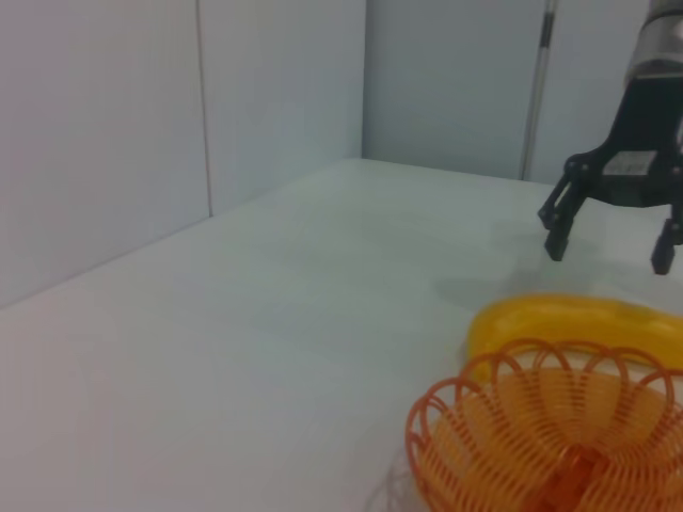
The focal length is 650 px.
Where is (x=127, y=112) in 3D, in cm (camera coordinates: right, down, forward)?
(-17.3, -12.3, 54.9)

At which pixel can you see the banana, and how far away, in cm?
(583, 324), 43.8 cm

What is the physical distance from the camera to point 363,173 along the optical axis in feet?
2.85

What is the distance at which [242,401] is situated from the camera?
0.39 m

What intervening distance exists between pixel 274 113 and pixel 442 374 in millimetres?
434

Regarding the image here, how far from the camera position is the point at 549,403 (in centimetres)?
35.6

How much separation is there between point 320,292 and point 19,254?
228 mm

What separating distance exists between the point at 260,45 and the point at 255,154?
116mm

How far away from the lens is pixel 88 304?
49.7cm

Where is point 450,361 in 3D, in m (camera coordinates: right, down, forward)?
(0.077, 0.068, 0.431)

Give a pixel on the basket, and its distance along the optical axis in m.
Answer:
(555, 432), 0.346 m

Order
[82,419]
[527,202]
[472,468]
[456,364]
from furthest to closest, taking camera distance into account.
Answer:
[527,202] → [456,364] → [82,419] → [472,468]

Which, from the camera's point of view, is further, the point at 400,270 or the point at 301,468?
the point at 400,270

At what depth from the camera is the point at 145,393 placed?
15.41 inches

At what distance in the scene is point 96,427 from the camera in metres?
0.36

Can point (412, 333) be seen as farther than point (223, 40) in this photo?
No

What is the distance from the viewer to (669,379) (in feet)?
1.14

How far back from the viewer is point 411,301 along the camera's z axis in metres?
0.51

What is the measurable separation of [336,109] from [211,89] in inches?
10.86
